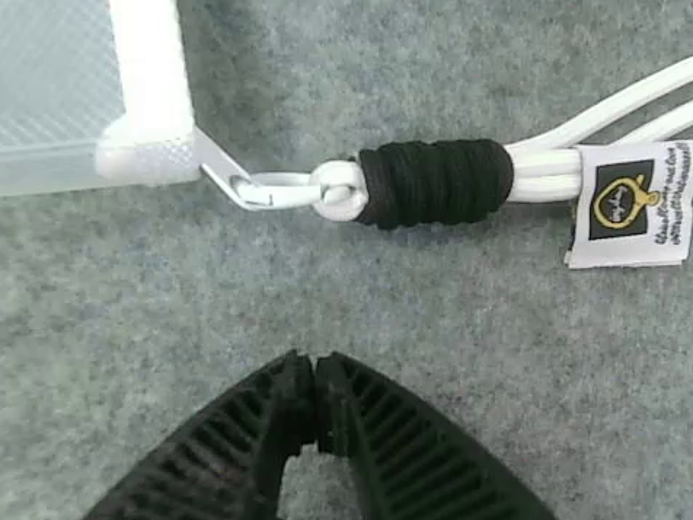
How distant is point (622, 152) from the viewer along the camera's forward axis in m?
0.144

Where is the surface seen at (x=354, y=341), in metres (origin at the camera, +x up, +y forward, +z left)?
(-0.018, 0.141, -0.002)

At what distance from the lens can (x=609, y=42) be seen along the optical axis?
15.5 cm

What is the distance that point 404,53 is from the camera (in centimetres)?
14.8

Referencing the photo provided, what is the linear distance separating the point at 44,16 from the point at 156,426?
0.277 feet

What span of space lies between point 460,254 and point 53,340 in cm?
8.6

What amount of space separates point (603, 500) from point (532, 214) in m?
0.067

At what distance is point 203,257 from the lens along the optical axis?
0.452ft

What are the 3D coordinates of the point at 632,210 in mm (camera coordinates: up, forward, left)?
(11, 147, -64)

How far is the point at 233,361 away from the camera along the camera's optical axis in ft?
0.441

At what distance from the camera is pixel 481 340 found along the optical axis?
0.146m

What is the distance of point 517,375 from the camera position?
0.480 ft

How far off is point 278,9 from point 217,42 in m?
0.016

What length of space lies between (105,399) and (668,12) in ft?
0.505

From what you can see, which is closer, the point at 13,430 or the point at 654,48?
the point at 13,430

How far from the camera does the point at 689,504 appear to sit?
0.492 feet

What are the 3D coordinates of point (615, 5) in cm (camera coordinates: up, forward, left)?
(6.0, 15.6, -6.3)

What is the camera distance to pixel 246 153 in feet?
0.463

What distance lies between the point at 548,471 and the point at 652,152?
74 millimetres
